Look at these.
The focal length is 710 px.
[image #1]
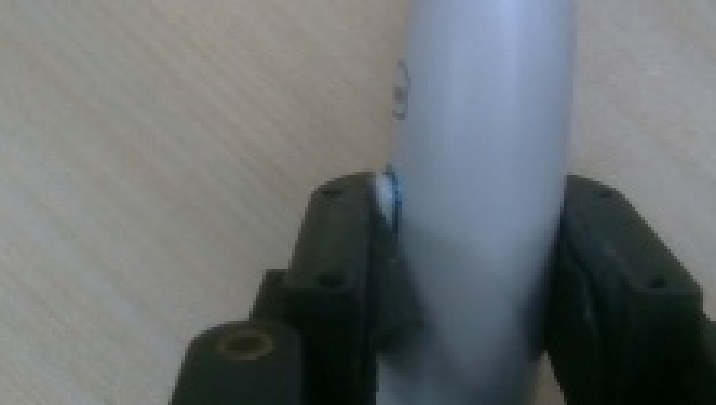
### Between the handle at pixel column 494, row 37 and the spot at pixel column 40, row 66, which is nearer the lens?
The handle at pixel column 494, row 37

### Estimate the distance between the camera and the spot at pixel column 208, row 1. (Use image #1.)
13.8 centimetres

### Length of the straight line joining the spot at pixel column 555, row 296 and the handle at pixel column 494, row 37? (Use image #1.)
3.4 centimetres

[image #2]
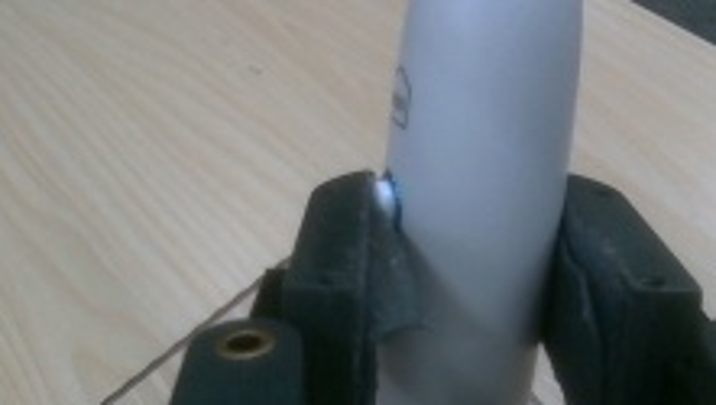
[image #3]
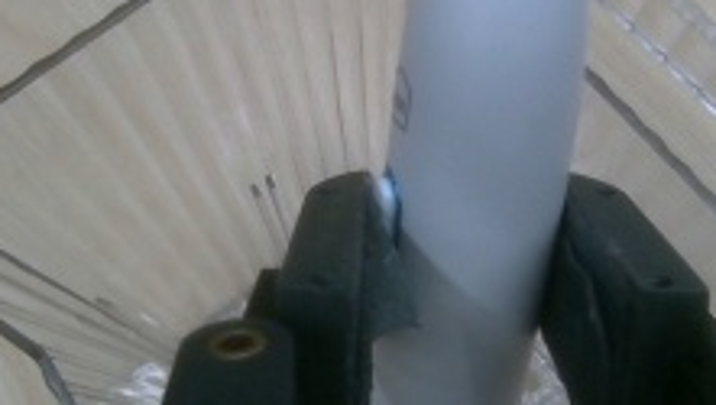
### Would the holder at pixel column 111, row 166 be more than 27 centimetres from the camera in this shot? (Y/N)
N

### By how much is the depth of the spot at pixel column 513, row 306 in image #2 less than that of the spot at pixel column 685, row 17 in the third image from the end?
4.0 centimetres

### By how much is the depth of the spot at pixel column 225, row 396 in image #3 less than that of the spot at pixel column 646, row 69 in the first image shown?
6.8 centimetres

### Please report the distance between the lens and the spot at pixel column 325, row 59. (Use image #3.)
21.5 centimetres

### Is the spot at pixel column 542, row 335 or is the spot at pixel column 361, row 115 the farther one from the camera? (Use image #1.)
The spot at pixel column 361, row 115

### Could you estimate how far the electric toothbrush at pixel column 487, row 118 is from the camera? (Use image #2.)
8.2 centimetres

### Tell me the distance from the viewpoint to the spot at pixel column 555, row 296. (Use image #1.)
9.0 centimetres

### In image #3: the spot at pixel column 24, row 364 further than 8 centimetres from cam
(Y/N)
Y

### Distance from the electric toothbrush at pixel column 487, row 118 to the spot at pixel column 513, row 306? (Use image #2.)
2.5 centimetres

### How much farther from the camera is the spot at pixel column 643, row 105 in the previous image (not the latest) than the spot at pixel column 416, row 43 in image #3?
27.3 centimetres

